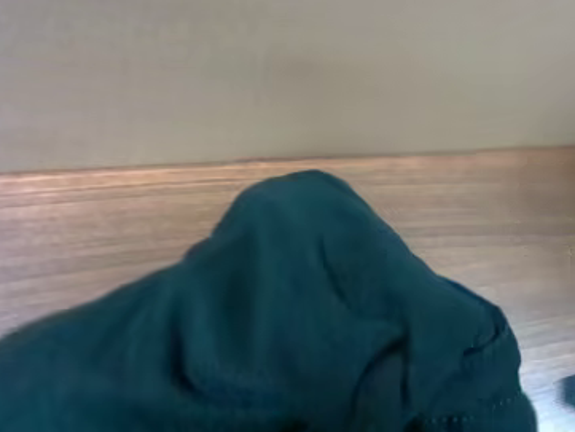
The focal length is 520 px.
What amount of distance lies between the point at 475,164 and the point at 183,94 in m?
0.336

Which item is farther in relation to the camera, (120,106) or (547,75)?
(547,75)

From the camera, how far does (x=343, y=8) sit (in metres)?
0.368

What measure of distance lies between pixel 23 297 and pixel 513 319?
423 mm

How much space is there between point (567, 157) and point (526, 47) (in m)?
0.246

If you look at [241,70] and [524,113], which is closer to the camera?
[241,70]

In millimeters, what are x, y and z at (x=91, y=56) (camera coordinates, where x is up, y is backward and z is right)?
(105, -371, -127)

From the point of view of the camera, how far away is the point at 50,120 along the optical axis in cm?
42.1

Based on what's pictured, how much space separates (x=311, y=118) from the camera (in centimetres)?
47.8

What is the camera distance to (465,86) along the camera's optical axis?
0.473 metres

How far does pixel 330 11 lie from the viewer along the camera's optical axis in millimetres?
367

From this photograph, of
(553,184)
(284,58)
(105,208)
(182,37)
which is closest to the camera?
(182,37)

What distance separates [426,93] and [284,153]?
149 mm

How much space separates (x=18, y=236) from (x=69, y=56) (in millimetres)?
156

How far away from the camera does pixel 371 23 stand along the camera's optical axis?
1.262 ft

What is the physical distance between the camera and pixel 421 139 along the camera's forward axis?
0.544m

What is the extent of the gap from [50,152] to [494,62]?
384mm

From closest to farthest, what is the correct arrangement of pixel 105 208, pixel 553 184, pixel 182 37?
pixel 182 37 < pixel 105 208 < pixel 553 184

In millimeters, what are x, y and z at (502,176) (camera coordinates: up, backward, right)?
(47, -576, 251)

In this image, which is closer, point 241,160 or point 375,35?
point 375,35

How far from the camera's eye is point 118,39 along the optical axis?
36.2cm

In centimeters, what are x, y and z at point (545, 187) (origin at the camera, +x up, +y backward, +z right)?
(3.5, -58.2, 30.9)

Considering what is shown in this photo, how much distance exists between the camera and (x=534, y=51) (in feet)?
1.455
